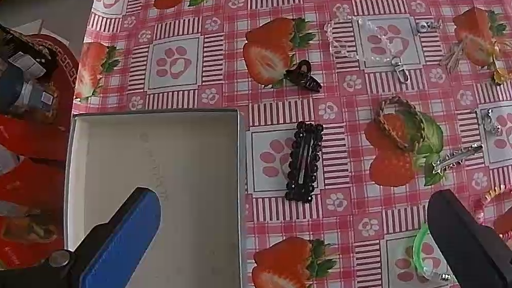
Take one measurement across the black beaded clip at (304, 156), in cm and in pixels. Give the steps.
Real size ~ 8.0 cm
Opposite edges: (298, 202), (310, 122)
Apparent size = sqrt((310 - 298)**2 + (202 - 122)**2) = 81 px
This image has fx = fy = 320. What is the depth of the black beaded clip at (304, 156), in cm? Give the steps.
Depth = focal length * real size / apparent size = 320 * 8.0 / 81 = 31.6 cm
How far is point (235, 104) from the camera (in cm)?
33.8
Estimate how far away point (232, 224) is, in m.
0.29
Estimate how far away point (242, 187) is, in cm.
27.9
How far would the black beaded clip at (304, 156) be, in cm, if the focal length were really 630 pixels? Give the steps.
Depth = focal length * real size / apparent size = 630 * 8.0 / 81 = 62.2 cm
